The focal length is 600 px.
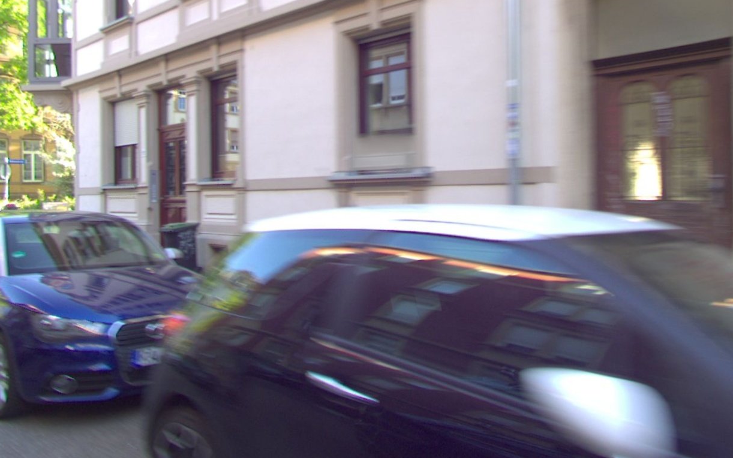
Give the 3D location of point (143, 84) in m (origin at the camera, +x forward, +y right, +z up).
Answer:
(11.65, -4.34, 2.75)

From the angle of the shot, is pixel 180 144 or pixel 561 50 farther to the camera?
pixel 180 144

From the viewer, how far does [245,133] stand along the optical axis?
30.9 ft

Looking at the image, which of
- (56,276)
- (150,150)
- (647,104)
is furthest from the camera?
(150,150)

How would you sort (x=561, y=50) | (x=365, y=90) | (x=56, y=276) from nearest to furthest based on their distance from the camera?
(x=561, y=50) < (x=56, y=276) < (x=365, y=90)

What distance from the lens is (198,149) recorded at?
10.4m

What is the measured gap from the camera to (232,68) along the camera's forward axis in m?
9.58

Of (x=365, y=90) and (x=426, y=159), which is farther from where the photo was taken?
(x=365, y=90)

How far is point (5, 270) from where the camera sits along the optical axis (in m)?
4.71

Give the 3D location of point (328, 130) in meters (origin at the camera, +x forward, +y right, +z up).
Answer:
(8.13, -0.51, 1.31)

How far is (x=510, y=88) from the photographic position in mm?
6188

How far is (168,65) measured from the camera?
1084 cm

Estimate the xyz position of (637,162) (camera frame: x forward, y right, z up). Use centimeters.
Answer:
(553, 256, 61)

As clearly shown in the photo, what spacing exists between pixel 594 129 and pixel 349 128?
334 centimetres

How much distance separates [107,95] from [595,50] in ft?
34.4

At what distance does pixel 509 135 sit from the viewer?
20.4ft

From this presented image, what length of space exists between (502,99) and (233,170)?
18.0 ft

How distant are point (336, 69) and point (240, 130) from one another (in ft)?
11.6

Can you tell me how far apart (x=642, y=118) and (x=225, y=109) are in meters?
6.95

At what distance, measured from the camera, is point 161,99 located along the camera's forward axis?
1157 centimetres

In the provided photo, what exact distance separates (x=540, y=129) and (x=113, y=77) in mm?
9459

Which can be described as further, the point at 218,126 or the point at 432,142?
the point at 218,126

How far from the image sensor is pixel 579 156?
566 centimetres
